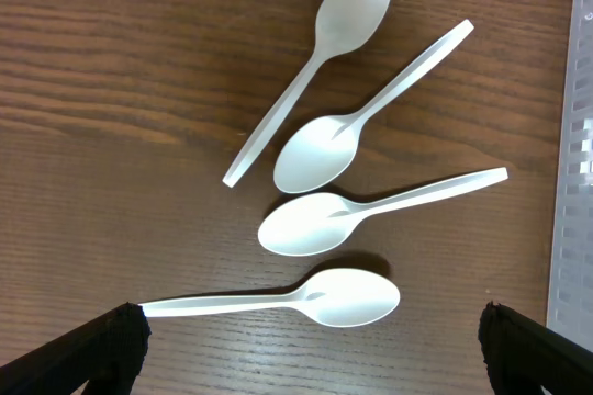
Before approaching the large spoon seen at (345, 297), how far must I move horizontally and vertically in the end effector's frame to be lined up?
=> Go 2.3 centimetres to the right and 8.3 centimetres down.
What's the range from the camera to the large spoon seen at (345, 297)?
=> That's 22.5 centimetres.
